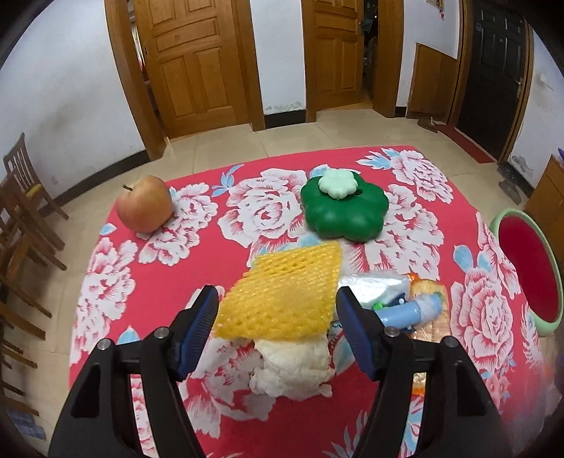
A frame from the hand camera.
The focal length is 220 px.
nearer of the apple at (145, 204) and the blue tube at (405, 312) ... the blue tube
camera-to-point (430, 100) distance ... 1.61 meters
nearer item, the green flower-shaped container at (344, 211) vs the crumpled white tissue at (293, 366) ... the crumpled white tissue
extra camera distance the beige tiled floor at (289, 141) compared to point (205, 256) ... 1.25 meters
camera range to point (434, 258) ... 0.18 meters
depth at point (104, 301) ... 0.18 meters
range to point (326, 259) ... 0.15 meters
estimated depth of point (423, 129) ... 1.62 meters
